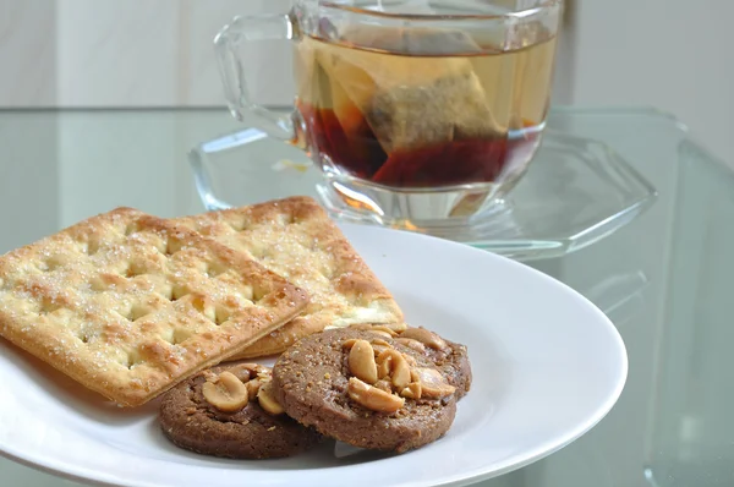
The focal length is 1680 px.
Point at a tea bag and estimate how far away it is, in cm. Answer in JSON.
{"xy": [407, 87], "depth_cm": 48.4}
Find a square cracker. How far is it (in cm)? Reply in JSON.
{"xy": [302, 266], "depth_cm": 44.6}
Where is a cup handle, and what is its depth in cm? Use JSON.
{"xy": [237, 71], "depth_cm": 53.1}
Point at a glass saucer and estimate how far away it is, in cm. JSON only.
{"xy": [511, 226], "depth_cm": 51.9}
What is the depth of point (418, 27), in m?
0.476
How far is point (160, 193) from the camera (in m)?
0.546
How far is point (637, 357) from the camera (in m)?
0.449
